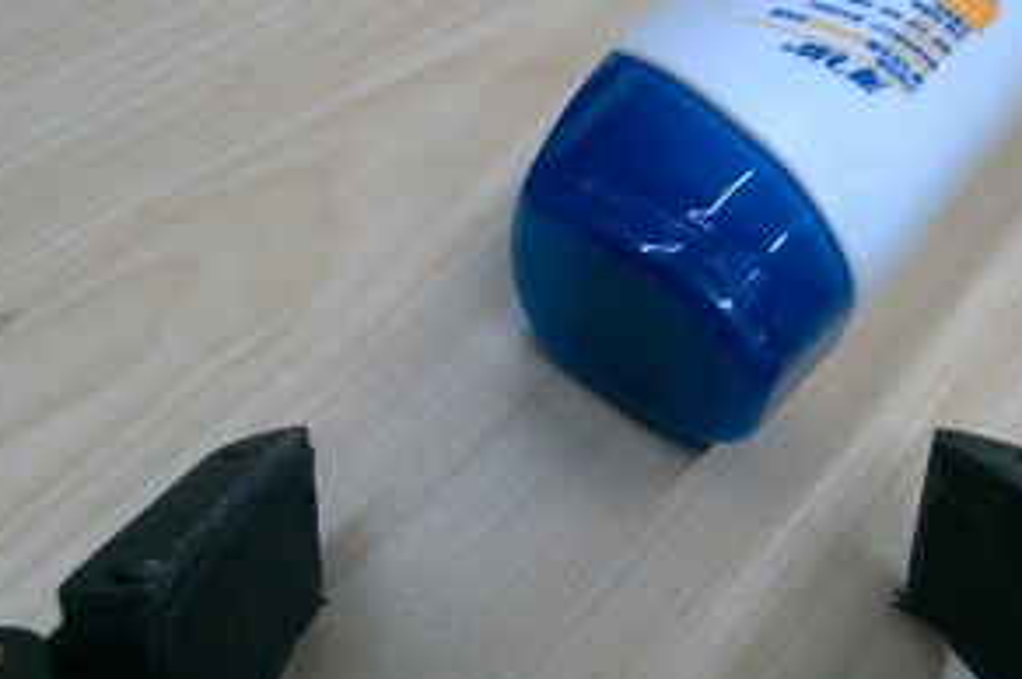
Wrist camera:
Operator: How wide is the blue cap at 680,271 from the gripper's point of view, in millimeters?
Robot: 44 mm
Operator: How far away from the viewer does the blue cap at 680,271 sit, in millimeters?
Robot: 92 mm
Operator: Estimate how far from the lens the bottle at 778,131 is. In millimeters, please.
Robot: 96 mm
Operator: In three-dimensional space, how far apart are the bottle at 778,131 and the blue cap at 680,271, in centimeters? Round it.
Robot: 2 cm
